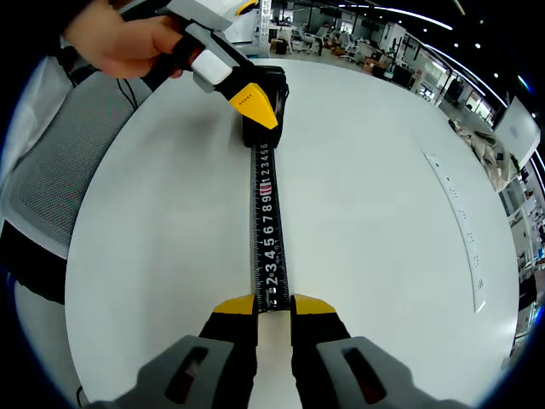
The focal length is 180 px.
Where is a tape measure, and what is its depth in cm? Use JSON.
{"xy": [269, 259], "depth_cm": 12.3}
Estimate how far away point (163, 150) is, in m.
0.196
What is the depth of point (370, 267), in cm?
14.3
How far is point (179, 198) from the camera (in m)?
0.164
